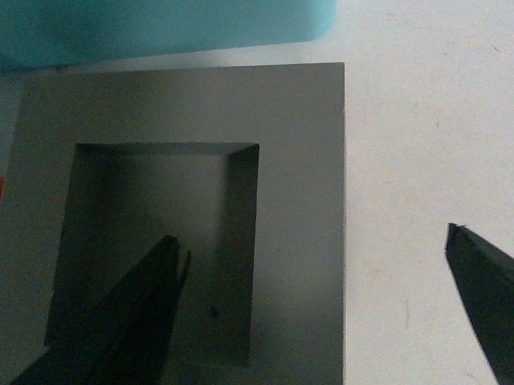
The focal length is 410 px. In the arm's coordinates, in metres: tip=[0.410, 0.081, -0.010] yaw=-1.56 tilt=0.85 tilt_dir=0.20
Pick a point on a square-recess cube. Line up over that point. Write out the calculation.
Square-recess cube: at (303, 155)
Where the gripper would land: (294, 241)
Error right in the image ≈ 0.003 m
Error up in the image ≈ 0.020 m
Image right, in the arm's axes = (cos(yaw), sin(yaw)) = (cos(-1.56), sin(-1.56)) = (0.011, -1.000)
Image up, in the arm's axes = (-sin(yaw), cos(yaw)) = (1.000, 0.011)
Move = error right × image right + error up × image up = 0.003 × (0.011, -1.000) + 0.020 × (1.000, 0.011) = (0.020, -0.003) m
Goal = tip + move = (0.410, 0.081) + (0.020, -0.003) = (0.430, 0.078) m
Distance to move = √(0.020² + (-0.003)²) = 0.02022 m
Lined up before the move (within 0.02 m)? 0.02022 ≥ 0.02, so no
